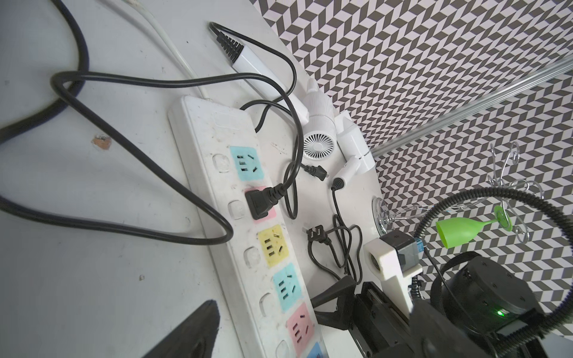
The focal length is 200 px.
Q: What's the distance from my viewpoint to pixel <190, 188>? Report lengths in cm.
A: Estimated at 18 centimetres.
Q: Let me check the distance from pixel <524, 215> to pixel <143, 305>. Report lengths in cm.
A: About 92 centimetres apart.
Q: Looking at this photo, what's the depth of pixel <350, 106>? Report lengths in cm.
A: It's roughly 70 centimetres from the lens.
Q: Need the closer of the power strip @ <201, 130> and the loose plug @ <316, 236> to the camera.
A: The power strip is in front.
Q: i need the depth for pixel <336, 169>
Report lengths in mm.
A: Its depth is about 508 millimetres.
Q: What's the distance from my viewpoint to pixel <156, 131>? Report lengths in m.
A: 0.18 metres, roughly.
